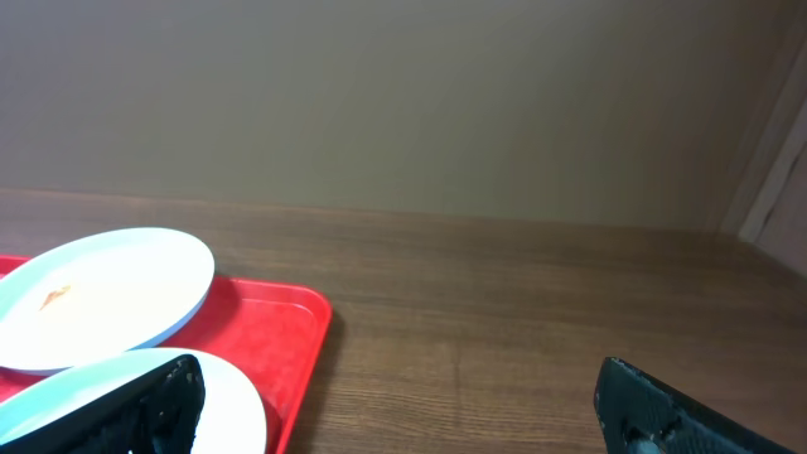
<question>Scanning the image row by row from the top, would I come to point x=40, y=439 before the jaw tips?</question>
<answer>no</answer>
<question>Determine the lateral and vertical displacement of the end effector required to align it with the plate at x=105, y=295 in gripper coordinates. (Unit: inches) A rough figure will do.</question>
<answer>left: 11 in, down: 6 in</answer>
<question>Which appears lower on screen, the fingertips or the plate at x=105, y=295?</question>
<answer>the fingertips</answer>
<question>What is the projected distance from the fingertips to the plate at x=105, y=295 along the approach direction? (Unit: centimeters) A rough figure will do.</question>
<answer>25 cm</answer>
